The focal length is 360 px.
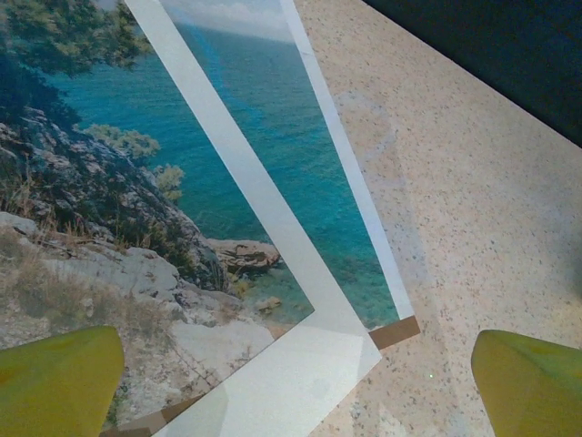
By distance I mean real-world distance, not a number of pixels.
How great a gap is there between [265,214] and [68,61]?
0.148 metres

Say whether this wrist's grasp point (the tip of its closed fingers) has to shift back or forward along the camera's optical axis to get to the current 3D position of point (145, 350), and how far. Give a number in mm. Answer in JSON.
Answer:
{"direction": "forward", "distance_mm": 74}

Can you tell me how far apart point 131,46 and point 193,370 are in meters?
0.206

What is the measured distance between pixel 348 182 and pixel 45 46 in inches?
8.41

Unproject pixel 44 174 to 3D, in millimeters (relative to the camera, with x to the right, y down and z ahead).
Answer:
(-125, -22, 177)

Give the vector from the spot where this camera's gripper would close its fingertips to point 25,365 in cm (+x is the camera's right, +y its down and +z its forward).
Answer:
(-5.4, -0.5, -2.3)

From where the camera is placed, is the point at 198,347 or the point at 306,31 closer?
the point at 198,347

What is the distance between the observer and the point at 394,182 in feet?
0.988

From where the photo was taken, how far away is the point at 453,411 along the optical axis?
235mm

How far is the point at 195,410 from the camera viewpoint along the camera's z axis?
0.166m

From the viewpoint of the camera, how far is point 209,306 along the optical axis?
188 mm

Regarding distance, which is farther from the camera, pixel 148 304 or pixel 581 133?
pixel 581 133

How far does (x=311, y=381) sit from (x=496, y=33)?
1.505 feet

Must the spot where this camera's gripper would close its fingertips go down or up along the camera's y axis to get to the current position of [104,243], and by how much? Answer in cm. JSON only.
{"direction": "up", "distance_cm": 2.1}

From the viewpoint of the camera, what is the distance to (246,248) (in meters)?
0.212

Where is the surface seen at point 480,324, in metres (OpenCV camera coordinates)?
(0.152, 0.085, 0.281)

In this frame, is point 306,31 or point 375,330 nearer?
point 375,330

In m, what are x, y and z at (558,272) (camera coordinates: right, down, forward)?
(0.280, 0.057, 0.367)

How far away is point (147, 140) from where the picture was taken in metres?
0.210

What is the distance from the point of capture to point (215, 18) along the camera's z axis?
0.919 ft

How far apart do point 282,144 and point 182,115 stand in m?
0.072

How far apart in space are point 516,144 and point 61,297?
0.497 metres

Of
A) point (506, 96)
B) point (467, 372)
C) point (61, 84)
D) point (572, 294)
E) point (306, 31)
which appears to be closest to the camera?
point (61, 84)

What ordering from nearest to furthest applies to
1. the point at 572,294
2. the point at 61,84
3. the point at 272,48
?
the point at 61,84 < the point at 272,48 < the point at 572,294

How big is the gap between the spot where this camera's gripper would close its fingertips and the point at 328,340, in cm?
12.8

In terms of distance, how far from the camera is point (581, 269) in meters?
0.390

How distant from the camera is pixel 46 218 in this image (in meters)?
0.169
